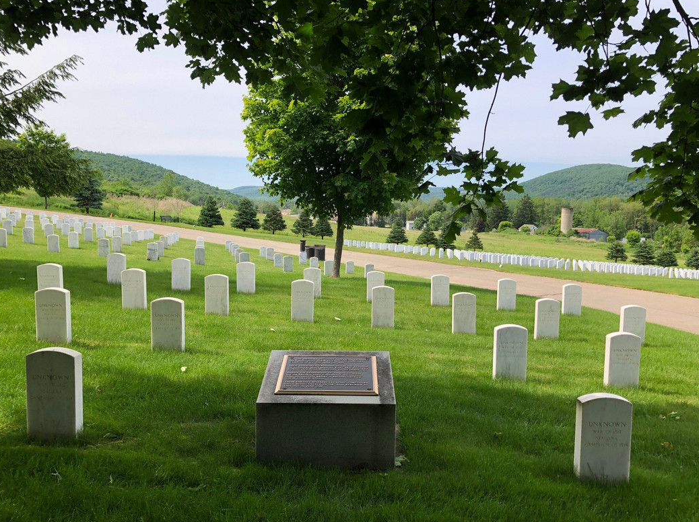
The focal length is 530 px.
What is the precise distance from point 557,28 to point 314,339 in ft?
20.8

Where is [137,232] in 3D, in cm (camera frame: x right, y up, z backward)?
(-1226, 165, -3049)

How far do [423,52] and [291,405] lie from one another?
3223 mm

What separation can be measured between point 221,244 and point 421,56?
3411cm

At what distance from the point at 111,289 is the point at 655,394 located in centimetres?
1199

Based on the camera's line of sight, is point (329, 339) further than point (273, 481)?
Yes

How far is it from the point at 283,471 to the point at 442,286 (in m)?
11.3

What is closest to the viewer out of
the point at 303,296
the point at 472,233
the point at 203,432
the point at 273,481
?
the point at 273,481

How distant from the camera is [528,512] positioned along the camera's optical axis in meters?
3.94

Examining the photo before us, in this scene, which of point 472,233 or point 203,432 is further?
point 472,233

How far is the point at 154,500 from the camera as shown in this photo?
3850mm

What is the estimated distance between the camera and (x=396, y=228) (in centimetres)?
5903

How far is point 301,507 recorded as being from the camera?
386cm

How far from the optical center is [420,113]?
191 inches

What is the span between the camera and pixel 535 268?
36.7m

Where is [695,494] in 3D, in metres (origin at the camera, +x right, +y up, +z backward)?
(2.89, -1.95, -4.44)

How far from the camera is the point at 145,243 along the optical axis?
30600 millimetres

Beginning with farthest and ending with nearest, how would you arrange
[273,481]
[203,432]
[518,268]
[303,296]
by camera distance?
[518,268] > [303,296] > [203,432] > [273,481]

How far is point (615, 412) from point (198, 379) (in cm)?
467

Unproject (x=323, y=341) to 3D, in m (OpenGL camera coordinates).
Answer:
(-0.46, -1.42, -9.31)

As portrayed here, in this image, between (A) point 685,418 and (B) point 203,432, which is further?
(A) point 685,418

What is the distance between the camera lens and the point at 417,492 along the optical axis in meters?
4.14

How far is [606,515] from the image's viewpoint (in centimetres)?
400
